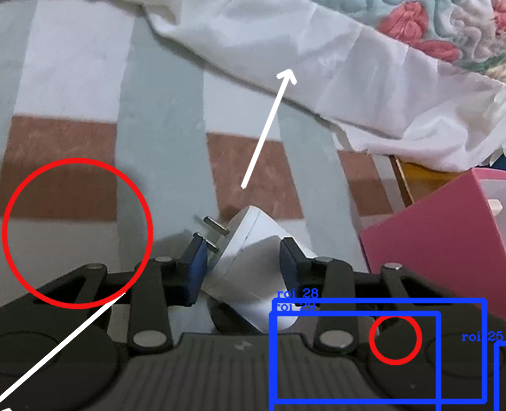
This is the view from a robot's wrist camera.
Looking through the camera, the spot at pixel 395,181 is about 32.8 cm away.
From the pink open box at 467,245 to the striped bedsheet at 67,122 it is 26.8 cm.
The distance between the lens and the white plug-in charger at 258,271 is 15.1 cm.
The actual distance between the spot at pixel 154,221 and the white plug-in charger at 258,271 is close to 6.8 cm.
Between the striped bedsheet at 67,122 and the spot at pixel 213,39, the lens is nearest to the striped bedsheet at 67,122.
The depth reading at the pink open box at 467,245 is 17.3 cm.
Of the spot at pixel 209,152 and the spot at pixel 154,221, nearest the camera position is the spot at pixel 154,221.
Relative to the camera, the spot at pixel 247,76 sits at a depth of 23.5 cm.
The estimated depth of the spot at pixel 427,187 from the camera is 36.8 cm.
